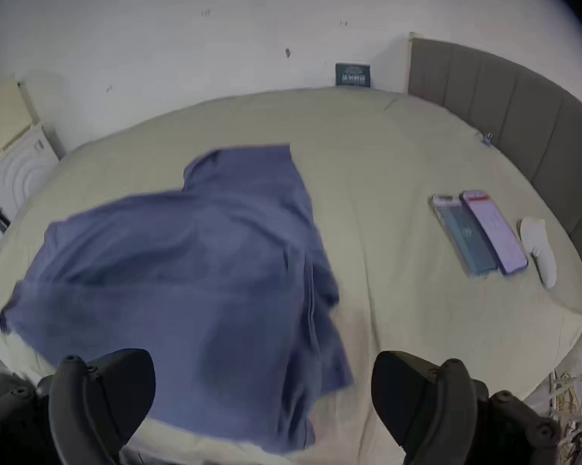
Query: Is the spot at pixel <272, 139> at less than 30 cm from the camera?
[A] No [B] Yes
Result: A
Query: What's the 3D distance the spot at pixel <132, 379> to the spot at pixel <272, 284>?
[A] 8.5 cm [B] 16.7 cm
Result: B
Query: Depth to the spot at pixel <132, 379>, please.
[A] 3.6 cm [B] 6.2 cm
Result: B
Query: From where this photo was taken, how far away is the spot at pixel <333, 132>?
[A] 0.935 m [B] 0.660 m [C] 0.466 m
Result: C
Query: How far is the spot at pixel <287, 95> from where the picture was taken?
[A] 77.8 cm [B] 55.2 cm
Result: A
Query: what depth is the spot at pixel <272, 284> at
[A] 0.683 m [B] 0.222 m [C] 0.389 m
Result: B
